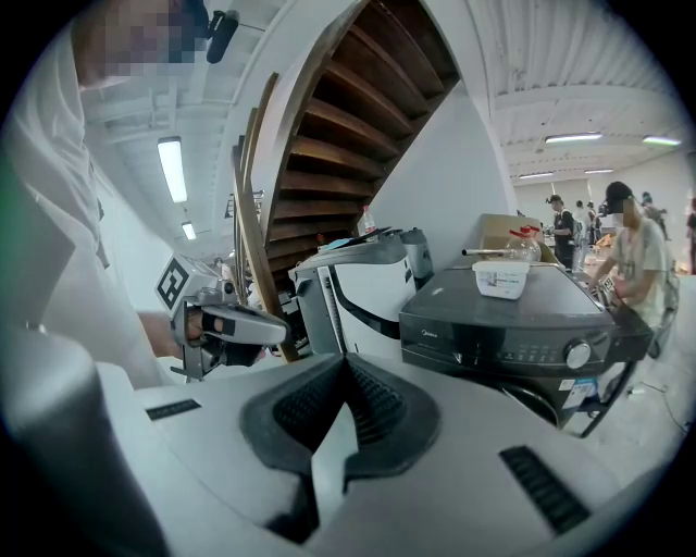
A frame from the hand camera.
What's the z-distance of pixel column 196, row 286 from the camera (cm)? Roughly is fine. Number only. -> 16
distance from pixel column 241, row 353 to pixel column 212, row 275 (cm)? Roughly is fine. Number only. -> 12
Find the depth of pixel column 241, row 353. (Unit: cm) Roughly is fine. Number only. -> 19
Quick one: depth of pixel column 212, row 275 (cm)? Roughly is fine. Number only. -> 19
